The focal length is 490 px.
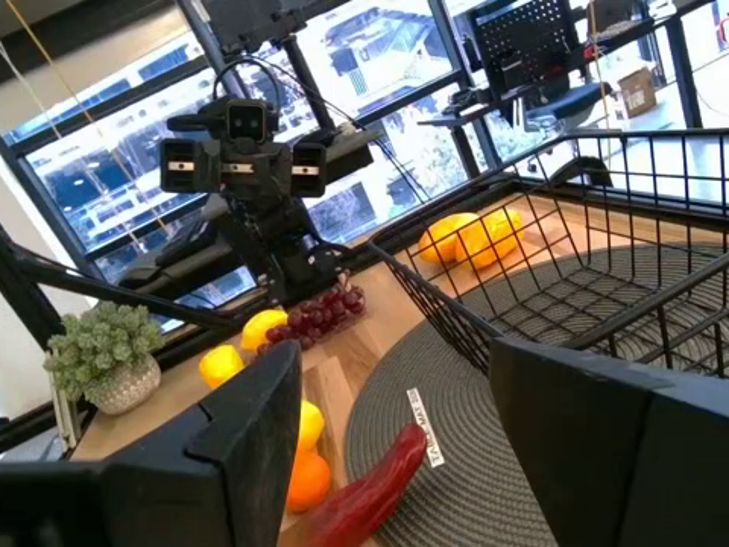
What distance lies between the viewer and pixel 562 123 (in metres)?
3.559

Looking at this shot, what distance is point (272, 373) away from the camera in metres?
0.085

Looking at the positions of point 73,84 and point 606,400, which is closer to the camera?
point 606,400

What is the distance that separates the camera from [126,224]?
338.9cm

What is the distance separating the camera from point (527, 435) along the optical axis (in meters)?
0.088

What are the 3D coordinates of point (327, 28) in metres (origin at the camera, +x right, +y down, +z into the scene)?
(-0.259, -1.691, 3.379)

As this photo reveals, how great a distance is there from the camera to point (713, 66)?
3.637m

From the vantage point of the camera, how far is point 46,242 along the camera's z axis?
3.137 m

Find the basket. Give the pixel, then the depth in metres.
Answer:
(647, 260), 0.457 metres

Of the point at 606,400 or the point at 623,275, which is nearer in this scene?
the point at 606,400

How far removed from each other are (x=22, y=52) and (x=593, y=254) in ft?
12.007

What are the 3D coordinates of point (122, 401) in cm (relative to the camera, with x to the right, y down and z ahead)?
(-32.1, 17.0, 64.1)

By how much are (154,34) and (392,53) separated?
62.68 inches

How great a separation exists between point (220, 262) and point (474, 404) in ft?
2.932

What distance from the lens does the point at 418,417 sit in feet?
1.289

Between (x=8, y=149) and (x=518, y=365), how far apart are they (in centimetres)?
386.1

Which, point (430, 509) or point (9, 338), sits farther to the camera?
point (9, 338)

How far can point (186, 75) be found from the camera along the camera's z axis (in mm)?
3236
